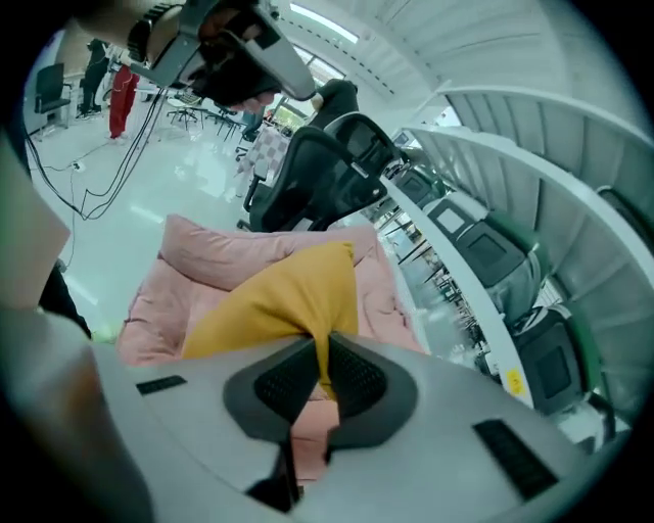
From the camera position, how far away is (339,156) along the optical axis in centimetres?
55.6

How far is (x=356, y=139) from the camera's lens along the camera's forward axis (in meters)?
0.518

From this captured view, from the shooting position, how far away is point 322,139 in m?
0.490

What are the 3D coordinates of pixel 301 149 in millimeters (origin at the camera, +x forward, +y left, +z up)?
(520, 97, 419)

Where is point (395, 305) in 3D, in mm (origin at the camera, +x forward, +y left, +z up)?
(397, -192, -134)

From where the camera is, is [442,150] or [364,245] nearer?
[364,245]

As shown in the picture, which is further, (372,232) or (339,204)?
(339,204)

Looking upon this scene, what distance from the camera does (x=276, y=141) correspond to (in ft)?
4.001

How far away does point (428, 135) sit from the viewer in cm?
71.9

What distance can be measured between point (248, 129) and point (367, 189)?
2441mm

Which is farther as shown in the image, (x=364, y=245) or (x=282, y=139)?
(x=282, y=139)

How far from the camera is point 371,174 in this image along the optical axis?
622 millimetres

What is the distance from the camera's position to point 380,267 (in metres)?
0.467

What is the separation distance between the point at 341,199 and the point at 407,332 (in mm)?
687

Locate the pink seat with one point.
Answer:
(199, 255)

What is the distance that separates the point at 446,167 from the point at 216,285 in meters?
1.580

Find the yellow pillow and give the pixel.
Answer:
(274, 296)

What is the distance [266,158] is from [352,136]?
117.8 centimetres

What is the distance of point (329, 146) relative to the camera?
51.7 cm
